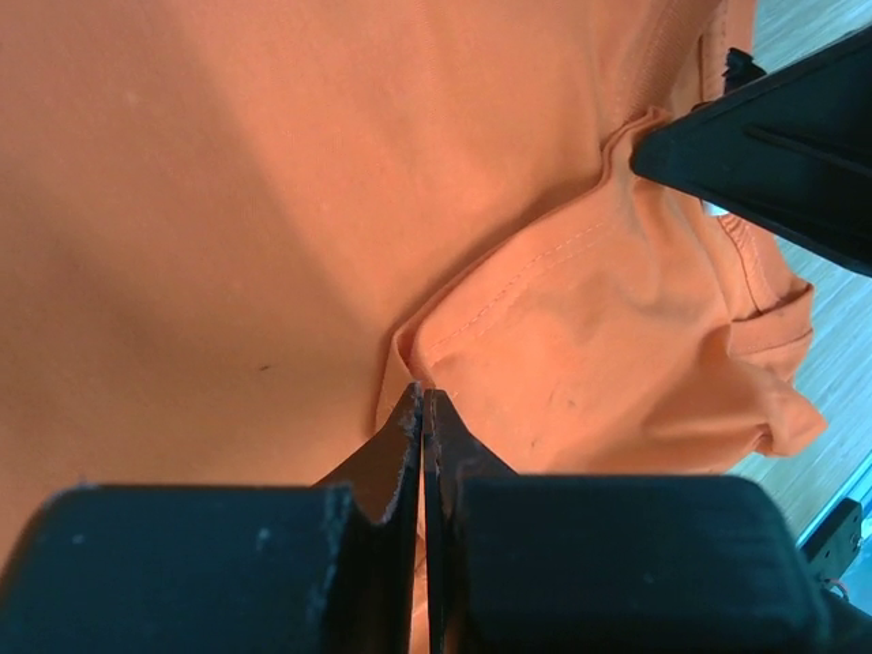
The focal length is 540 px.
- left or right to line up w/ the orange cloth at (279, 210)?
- left
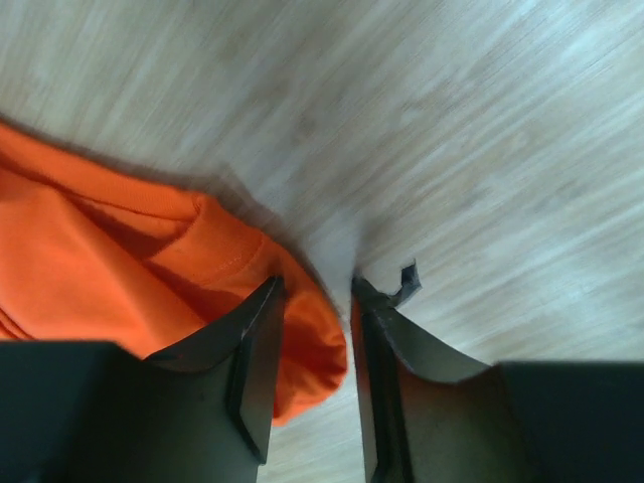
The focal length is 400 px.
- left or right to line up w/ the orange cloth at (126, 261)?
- left
